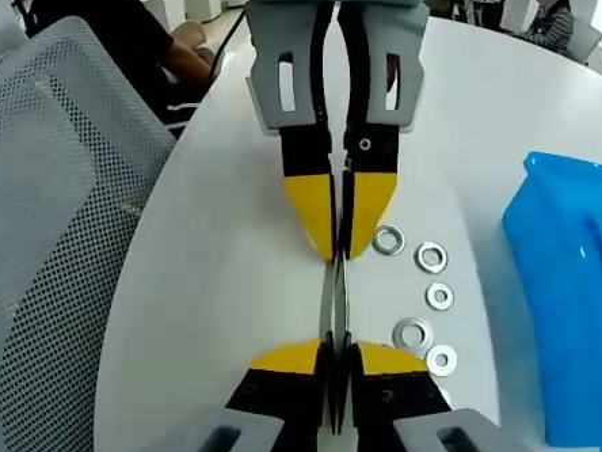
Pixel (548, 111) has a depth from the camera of 23.7 cm.
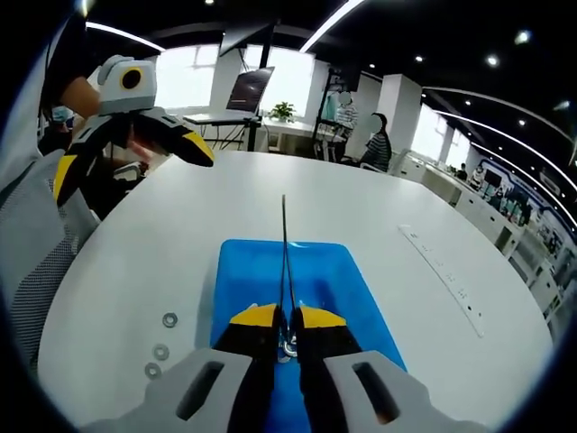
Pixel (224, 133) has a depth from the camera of 371.1 cm.
